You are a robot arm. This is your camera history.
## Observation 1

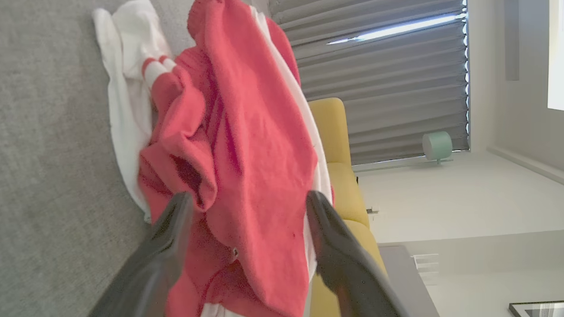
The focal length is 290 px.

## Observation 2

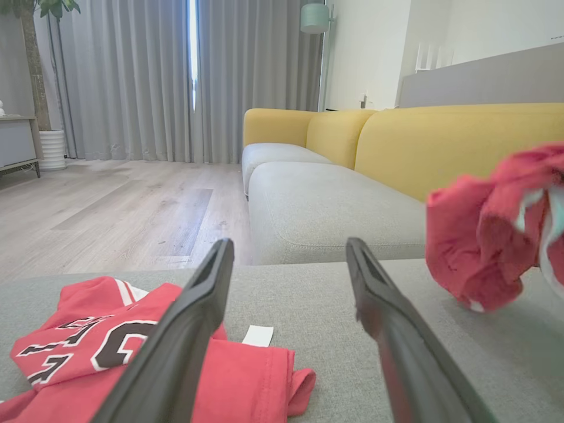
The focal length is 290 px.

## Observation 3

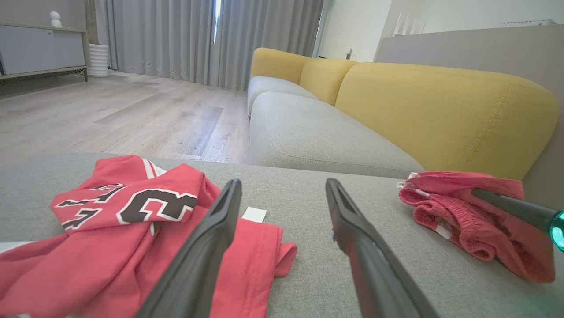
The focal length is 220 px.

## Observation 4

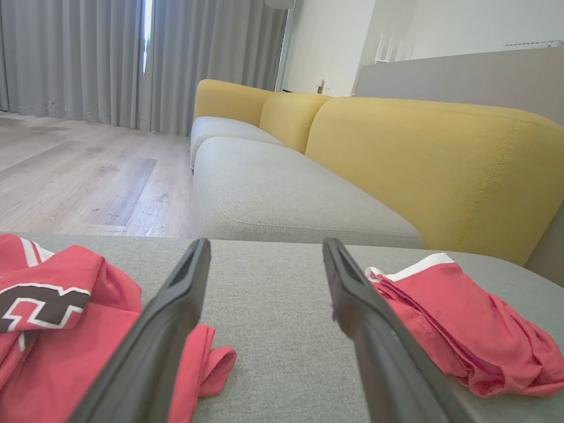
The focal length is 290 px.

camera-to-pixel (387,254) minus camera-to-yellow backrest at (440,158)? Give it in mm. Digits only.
-324
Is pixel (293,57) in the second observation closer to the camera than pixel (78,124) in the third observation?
Nope
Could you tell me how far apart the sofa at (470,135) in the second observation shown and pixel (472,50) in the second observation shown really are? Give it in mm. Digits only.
1048
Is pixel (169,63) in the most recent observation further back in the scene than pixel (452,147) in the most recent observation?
Yep
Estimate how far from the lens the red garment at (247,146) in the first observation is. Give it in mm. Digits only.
141
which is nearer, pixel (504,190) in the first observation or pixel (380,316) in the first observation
pixel (380,316) in the first observation
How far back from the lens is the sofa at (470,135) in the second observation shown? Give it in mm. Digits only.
844
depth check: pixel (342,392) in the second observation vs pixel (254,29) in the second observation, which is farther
pixel (254,29) in the second observation
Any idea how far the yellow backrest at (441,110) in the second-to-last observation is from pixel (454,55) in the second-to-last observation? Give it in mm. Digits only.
562
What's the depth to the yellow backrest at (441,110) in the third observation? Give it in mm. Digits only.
744
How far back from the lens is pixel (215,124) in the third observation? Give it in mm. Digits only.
1718
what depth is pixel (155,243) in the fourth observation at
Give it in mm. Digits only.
371
